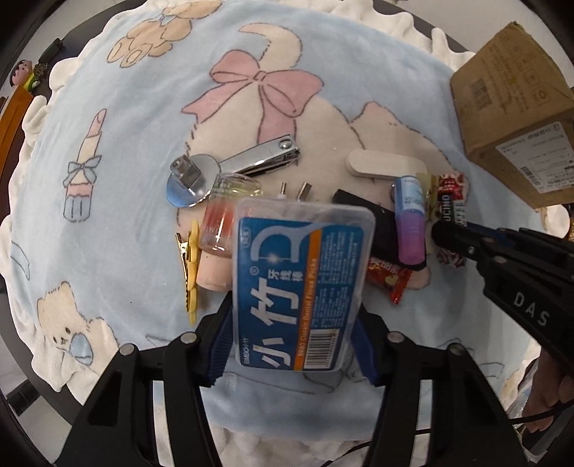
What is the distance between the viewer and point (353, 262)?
0.082m

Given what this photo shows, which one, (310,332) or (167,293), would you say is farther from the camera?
(167,293)

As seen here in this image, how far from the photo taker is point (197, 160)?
0.125m

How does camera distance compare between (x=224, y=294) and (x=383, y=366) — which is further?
(x=224, y=294)

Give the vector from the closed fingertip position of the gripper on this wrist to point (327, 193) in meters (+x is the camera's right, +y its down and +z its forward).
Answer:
(0.022, -0.062, 0.002)

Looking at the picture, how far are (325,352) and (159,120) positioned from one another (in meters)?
0.181

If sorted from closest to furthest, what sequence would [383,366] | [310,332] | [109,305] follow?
[383,366]
[310,332]
[109,305]

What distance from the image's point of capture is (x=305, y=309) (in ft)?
0.279

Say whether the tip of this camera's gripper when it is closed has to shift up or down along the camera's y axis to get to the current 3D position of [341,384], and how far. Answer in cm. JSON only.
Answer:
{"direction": "down", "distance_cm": 6.7}

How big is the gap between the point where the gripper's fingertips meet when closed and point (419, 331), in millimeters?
102

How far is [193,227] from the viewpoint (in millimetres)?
119

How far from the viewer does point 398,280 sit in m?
0.124

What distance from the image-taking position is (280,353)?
9.0 centimetres

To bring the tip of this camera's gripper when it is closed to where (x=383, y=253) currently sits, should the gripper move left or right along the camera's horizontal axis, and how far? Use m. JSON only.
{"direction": "right", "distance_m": 0.054}

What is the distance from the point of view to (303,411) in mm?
120

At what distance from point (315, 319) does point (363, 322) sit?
2.1cm

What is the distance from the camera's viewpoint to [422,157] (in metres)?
0.142

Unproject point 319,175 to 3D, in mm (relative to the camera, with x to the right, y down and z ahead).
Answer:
(17, -39, 133)

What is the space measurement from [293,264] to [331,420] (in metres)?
0.137

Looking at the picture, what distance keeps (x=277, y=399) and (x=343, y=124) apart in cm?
19.5

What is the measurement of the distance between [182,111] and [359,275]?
155 millimetres

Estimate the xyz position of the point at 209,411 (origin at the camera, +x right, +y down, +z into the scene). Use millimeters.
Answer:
(-59, 125, 113)

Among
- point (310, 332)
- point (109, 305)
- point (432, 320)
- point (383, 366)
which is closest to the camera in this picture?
point (383, 366)

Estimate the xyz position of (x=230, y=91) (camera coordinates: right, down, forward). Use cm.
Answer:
(-4.5, -10.5, 13.0)

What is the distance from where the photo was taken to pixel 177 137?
124 mm

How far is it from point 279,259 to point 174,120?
0.420ft
